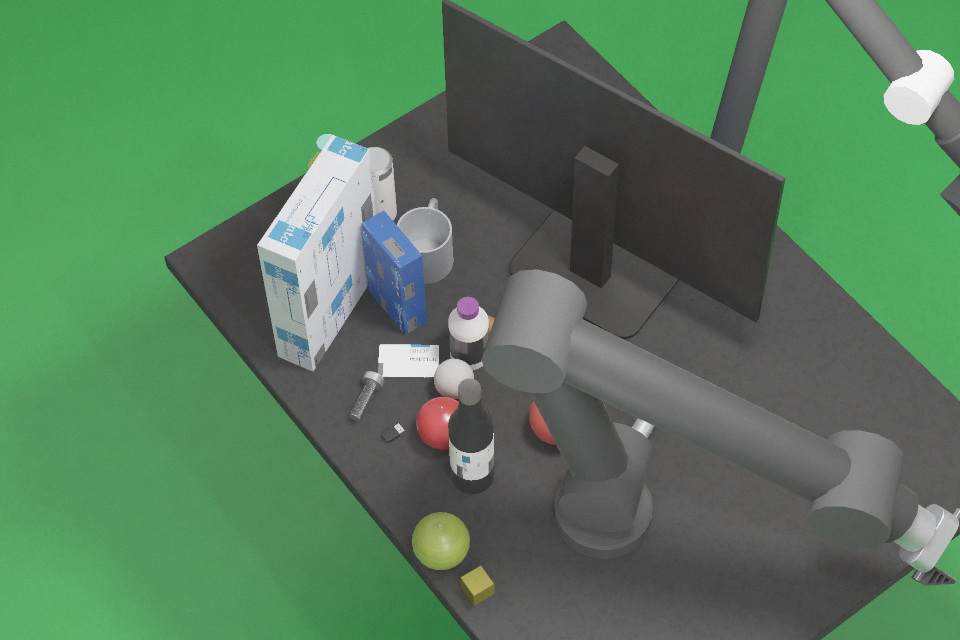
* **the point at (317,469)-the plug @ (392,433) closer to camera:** the plug @ (392,433)
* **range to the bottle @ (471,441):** 261 centimeters
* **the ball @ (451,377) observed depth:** 277 centimeters
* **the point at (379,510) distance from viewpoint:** 272 centimeters
